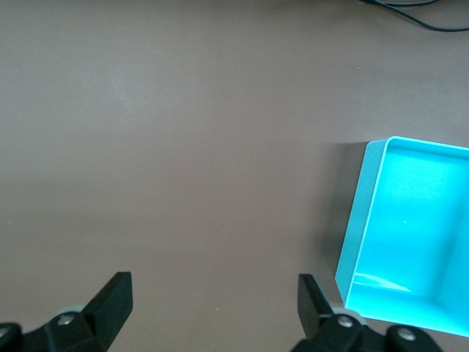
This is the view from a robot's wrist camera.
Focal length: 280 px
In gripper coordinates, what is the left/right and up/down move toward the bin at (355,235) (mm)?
You'd move 231 mm to the right and 86 mm down.
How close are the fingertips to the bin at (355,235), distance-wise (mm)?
419 mm in a straight line.
